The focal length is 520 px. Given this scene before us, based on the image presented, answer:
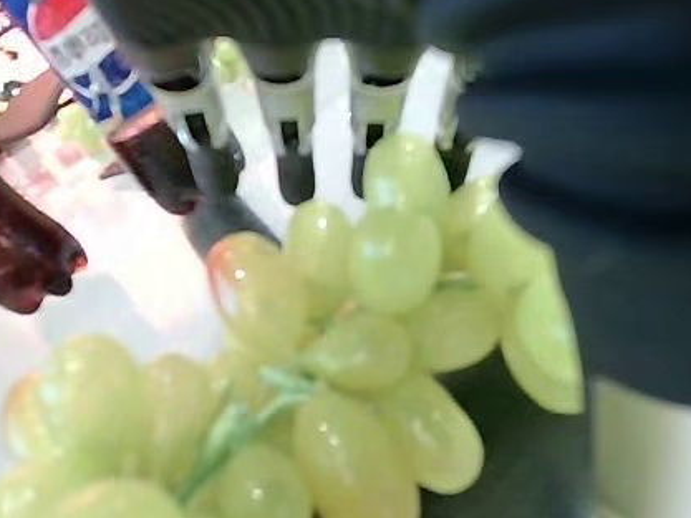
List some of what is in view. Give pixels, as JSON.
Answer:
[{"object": "grapes", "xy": [345, 381]}]

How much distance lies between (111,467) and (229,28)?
0.275 feet

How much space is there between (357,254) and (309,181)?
1.90 inches

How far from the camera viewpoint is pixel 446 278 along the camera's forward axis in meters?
0.136

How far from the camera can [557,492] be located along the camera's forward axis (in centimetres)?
11.9

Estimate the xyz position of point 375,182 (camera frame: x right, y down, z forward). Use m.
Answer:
(0.007, -0.019, 0.133)

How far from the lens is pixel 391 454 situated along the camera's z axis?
105 mm

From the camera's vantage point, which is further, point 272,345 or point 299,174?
point 299,174

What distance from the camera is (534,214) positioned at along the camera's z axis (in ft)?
0.208

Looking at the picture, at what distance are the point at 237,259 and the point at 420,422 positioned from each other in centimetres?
5.5

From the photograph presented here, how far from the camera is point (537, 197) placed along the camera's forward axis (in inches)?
2.48

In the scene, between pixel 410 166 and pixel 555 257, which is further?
pixel 410 166

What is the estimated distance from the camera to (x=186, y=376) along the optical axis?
0.109 m

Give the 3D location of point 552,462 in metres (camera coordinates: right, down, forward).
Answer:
(0.051, 0.051, 0.124)

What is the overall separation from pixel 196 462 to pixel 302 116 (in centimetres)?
8.8

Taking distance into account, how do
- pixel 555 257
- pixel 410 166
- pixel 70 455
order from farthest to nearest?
pixel 410 166 → pixel 70 455 → pixel 555 257

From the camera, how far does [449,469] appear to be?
0.106m

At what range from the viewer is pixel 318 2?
0.268ft
